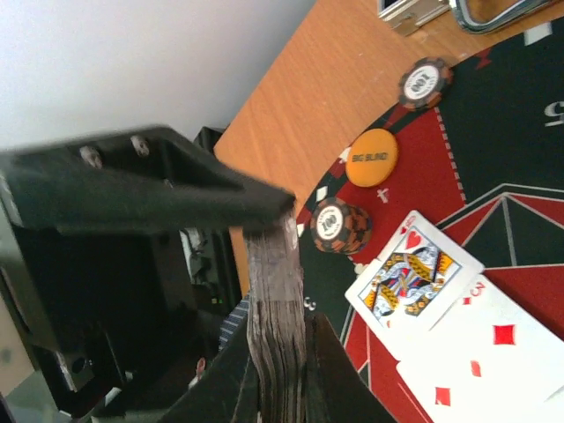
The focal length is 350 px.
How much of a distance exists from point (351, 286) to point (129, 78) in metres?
0.426

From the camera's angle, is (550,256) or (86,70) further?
(86,70)

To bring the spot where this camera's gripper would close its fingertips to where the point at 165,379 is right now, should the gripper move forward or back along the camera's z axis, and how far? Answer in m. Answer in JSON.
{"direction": "forward", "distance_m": 0.043}

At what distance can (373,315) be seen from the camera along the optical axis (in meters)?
0.249

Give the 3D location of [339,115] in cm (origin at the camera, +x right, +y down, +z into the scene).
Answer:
(5.5, -9.0, 32.6)

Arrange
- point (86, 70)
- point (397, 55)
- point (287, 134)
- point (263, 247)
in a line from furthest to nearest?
point (86, 70) → point (287, 134) → point (397, 55) → point (263, 247)

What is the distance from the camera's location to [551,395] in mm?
163

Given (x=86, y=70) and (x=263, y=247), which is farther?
(x=86, y=70)

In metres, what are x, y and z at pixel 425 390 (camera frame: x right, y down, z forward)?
(0.088, 0.111, 0.209)

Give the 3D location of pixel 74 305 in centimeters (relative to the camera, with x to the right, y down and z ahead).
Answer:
(-6.9, 3.2, 11.4)

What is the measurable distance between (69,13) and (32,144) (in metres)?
0.217

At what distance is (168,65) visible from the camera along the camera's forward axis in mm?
487

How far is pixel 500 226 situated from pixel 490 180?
0.029 m

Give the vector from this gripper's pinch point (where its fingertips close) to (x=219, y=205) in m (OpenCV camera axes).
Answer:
(-0.019, -0.034, 0.002)

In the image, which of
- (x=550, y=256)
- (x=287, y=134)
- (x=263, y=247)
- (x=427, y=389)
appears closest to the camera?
(x=263, y=247)

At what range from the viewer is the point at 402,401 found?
0.221 meters

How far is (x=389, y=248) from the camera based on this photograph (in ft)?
0.821

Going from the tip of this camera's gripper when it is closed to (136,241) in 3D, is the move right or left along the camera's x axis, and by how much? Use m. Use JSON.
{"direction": "left", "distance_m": 0.057}

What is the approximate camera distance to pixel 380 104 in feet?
0.949

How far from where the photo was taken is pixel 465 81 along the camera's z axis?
0.232 meters

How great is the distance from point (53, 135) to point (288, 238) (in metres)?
0.569

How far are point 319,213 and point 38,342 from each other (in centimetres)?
19.7

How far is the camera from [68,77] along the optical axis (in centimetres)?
46.5

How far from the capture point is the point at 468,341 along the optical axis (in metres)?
0.196

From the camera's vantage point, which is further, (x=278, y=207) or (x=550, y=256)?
(x=550, y=256)

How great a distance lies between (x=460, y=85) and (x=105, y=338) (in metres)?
0.253

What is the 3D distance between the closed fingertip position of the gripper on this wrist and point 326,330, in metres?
0.017
